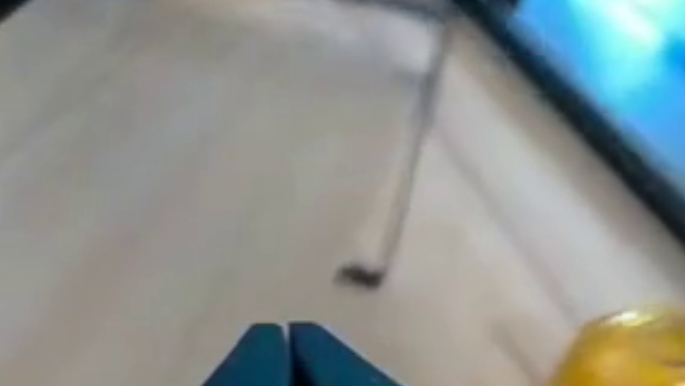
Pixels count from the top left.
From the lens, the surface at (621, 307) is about 47.6 cm away.
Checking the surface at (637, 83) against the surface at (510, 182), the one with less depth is the surface at (510, 182).
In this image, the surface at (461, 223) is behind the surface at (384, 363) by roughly 8.1 cm.
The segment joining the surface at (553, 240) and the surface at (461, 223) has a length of 5.5 cm.
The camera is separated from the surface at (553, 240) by 50.6 cm.
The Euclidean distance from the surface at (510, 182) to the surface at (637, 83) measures 174.2 cm.
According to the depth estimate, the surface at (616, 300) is 47.8 cm from the camera.
